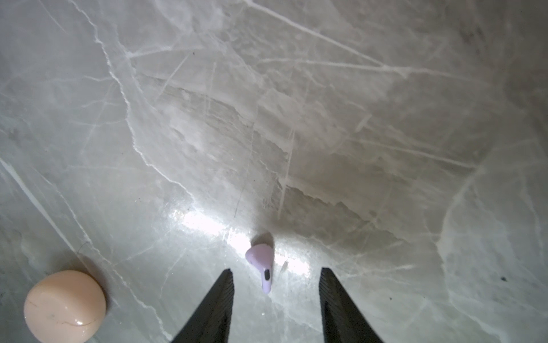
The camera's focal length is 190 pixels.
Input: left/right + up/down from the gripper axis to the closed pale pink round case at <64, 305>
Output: You'd move 13.5 cm left and 4.0 cm down.
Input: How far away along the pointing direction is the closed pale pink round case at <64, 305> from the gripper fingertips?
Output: 1.1 cm ahead.
